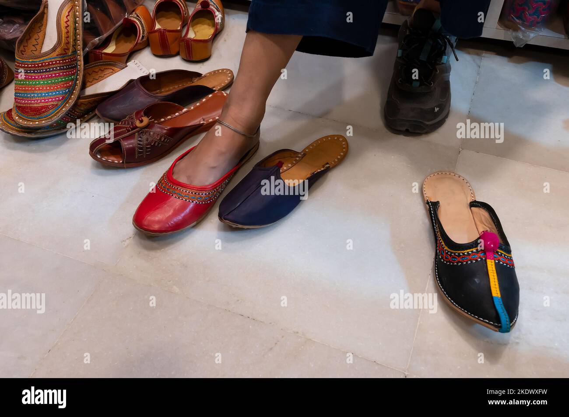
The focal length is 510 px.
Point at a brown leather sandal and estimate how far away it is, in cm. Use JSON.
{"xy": [156, 131], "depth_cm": 77.9}
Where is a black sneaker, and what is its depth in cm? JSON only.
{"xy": [421, 75], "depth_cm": 79.4}
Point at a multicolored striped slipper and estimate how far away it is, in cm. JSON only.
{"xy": [470, 254], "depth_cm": 63.2}
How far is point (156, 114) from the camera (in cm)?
82.4
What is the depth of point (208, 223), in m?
0.735
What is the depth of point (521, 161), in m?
0.789
